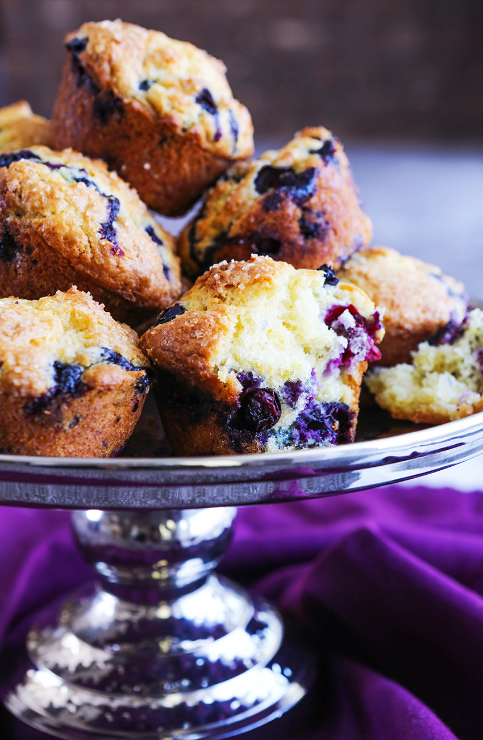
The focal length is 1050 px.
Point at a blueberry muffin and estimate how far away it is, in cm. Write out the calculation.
Position in the image: (263, 358)
Opposite edges: (158, 391), (381, 325)
Size in the image = √((381 − 158)² + (391 − 325)²) = 233 px
Physical size ≈ 7.0 cm
Depth = focal length × physical size ÷ size in the image = 1050 × 7.0 ÷ 233 = 31.5 cm
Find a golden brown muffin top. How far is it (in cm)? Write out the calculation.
Position in the image: (254, 326)
Opposite edges: (143, 344), (374, 306)
Size in the image = √((374 − 143)² + (344 − 306)²) = 234 px
Physical size ≈ 7.1 cm
Depth = focal length × physical size ÷ size in the image = 1050 × 7.1 ÷ 234 = 31.9 cm
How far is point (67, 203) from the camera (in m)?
0.336
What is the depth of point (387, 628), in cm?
38.6
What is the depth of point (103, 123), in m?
0.370
